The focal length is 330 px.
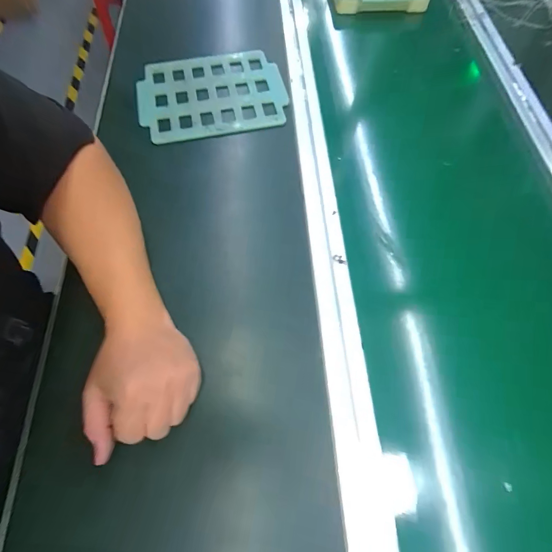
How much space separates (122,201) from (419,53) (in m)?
0.864

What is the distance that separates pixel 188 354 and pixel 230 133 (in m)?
0.335

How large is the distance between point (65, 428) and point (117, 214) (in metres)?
0.292

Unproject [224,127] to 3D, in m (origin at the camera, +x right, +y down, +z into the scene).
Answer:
(-0.076, -0.221, 0.487)

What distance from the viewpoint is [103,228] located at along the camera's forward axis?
0.362 metres

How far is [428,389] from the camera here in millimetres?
863

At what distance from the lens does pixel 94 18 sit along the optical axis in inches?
62.59

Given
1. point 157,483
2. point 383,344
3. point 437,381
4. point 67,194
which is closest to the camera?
point 67,194

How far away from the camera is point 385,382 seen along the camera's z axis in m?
0.919

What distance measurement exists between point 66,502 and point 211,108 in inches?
21.91

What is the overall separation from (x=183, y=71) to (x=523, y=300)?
851 millimetres

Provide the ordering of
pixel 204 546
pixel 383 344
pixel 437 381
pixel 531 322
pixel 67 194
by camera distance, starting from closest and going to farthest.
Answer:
pixel 67 194 < pixel 204 546 < pixel 531 322 < pixel 437 381 < pixel 383 344

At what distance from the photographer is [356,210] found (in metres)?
0.915

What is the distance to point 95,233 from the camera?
356 millimetres

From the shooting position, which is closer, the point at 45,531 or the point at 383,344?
the point at 45,531

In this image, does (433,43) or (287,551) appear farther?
(433,43)

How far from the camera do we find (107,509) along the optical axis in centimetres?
39.3

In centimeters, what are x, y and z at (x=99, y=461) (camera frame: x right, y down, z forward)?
(-15.2, 16.0, 28.2)

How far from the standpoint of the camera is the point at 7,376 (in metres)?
0.270

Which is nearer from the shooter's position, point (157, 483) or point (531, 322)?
point (157, 483)

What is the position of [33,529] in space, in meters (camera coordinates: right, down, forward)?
(-0.264, 0.275, 0.356)

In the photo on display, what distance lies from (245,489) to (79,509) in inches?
7.74

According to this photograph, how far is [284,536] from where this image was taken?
401mm
